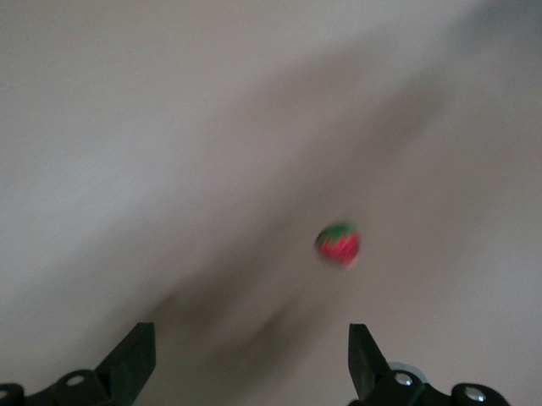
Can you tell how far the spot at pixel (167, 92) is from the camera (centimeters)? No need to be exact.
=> Roughly 23 centimeters from the viewpoint.
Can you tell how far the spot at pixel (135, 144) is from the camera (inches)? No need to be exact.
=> Close to 9 inches.
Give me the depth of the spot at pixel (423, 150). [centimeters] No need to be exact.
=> It's 31 centimeters away.
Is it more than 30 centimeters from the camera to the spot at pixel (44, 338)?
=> No
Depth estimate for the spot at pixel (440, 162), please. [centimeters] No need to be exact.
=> The depth is 32 centimeters.
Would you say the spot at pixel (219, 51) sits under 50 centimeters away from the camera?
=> Yes
